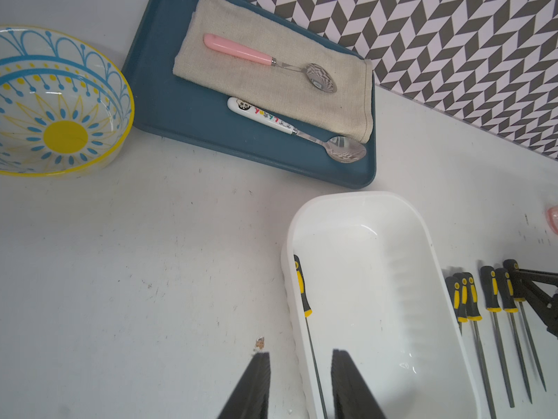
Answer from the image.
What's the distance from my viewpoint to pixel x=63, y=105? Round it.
10 in

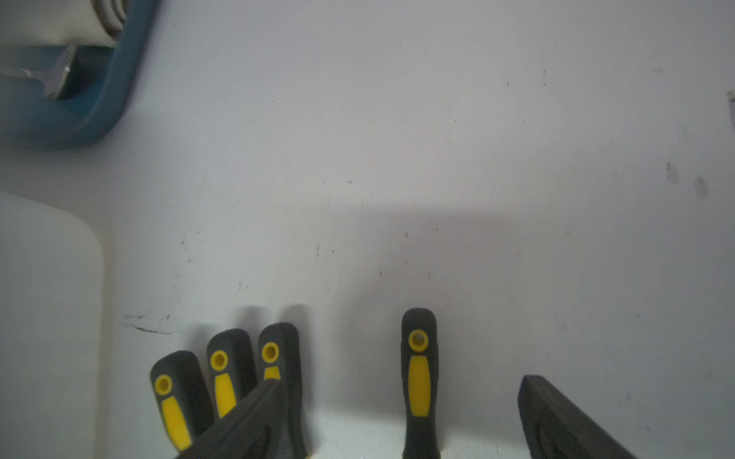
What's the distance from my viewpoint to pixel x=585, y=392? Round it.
4 in

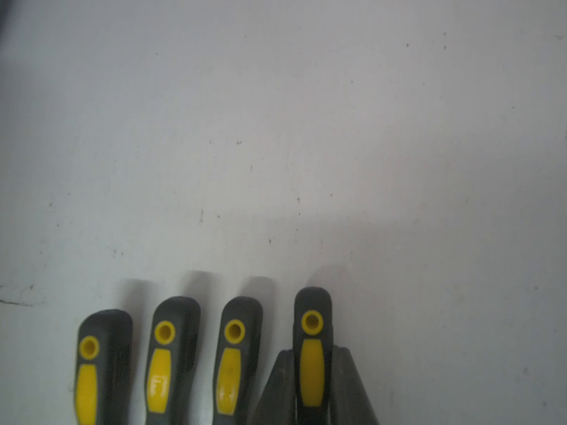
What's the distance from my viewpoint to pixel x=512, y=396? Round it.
4 in

